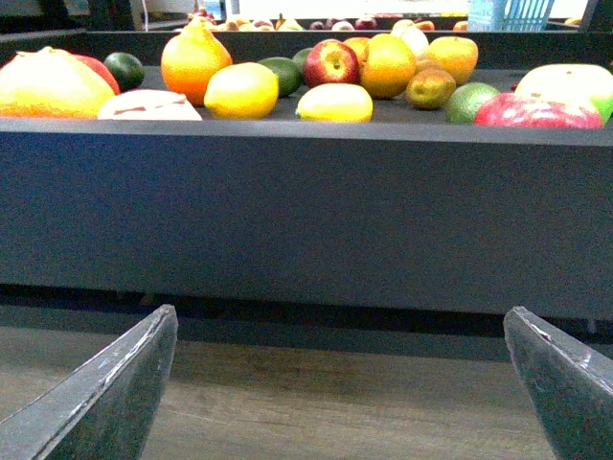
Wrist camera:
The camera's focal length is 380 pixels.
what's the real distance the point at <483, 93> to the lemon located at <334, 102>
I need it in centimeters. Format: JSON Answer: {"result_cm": 15.4}
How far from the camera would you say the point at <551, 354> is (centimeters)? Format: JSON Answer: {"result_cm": 8.3}
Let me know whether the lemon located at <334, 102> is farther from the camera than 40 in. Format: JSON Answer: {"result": false}
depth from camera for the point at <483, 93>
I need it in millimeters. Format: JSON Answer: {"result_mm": 392}
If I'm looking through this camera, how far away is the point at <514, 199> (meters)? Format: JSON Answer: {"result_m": 0.203}
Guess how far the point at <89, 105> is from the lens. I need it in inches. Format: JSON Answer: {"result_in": 12.9}
